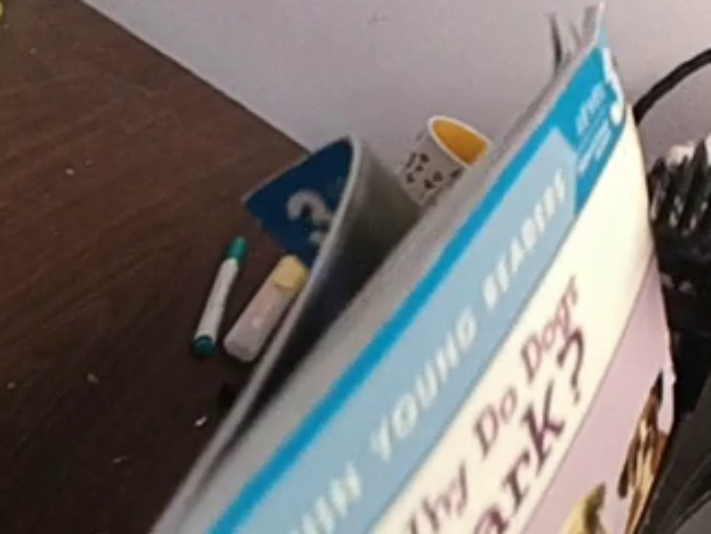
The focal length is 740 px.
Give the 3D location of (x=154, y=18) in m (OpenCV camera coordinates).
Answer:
(-0.237, -0.294, 0.818)

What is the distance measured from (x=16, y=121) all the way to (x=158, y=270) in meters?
0.187

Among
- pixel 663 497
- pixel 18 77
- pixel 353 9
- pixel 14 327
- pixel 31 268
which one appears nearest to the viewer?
pixel 663 497

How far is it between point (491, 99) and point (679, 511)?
57.5cm

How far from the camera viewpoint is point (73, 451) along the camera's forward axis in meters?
0.360

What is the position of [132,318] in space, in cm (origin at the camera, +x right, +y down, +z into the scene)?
(-14.1, 3.0, 45.2)

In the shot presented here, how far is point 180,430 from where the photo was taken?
15.98 inches

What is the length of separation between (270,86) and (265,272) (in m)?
0.319

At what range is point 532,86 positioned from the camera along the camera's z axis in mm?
699

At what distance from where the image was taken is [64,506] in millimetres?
334

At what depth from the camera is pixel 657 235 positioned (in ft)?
0.550

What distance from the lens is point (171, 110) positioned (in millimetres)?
666

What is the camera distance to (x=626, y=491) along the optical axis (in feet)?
0.580

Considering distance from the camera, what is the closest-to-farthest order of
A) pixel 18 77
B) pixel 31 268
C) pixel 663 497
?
pixel 663 497 → pixel 31 268 → pixel 18 77

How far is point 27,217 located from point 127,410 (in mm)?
166

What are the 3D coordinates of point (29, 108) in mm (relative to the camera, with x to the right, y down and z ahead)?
(-269, -136, 564)

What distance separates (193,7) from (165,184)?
12.53 inches

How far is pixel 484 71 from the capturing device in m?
0.711

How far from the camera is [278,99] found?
80.2 centimetres

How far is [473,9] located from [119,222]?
397 millimetres

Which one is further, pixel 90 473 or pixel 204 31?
pixel 204 31

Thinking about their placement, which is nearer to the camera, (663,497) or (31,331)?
(663,497)

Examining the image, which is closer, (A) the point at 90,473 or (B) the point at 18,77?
(A) the point at 90,473
